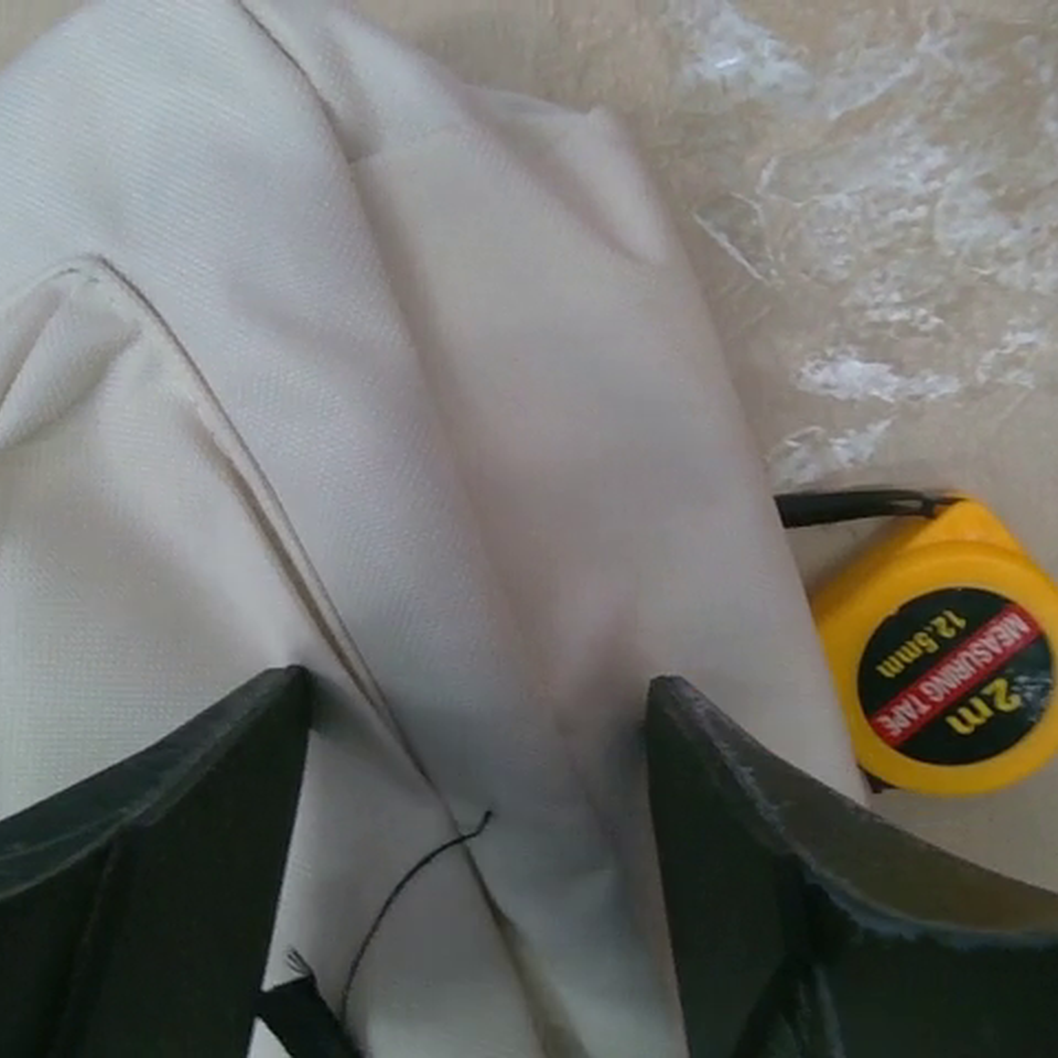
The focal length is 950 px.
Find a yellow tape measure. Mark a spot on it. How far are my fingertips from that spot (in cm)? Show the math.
Where the fingertips would meet: pixel (476, 691), depth ≈ 14.8 cm
Yellow tape measure: pixel (948, 627), depth ≈ 19.7 cm
Ahead = object depth - fingertip depth = 19.7 - 14.8 = 4.9 cm
Right of the fingertips ≈ 9.6 cm
Down from the fingertips ≈ -0.5 cm
Straight-line distance = sqrt(ahead^2 + right^2 + down^2) = sqrt(4.9^2 + 9.6^2 + (-0.5)^2) = 10.8 cm
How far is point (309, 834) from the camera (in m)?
0.14
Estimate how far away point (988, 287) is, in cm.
20.0
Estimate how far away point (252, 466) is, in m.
0.14
